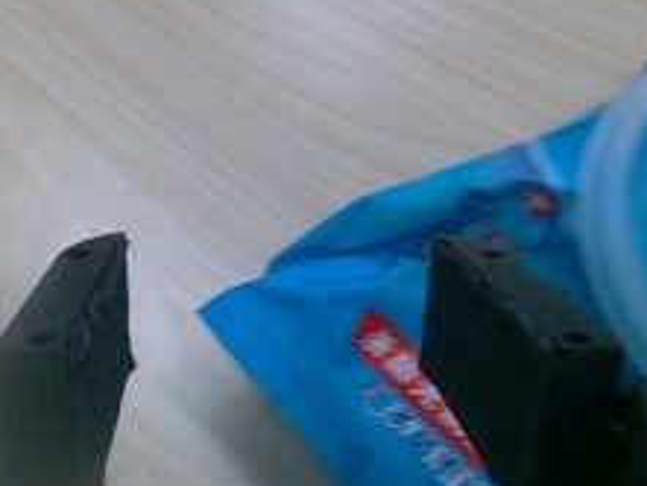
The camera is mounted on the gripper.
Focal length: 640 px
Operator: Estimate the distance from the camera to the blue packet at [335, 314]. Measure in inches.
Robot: Around 5.8 inches.
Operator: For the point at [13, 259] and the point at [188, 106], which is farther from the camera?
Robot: The point at [188, 106], I'd say.
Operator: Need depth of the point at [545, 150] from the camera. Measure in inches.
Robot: I'd say 5.3 inches.
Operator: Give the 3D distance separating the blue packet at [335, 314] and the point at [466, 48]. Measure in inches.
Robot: Looks like 6.3 inches.
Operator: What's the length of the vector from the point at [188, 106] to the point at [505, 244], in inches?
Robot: About 5.4 inches, straight-line.
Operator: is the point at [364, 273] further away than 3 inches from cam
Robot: Yes
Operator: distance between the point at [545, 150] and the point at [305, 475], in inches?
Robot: Estimated: 3.9 inches.
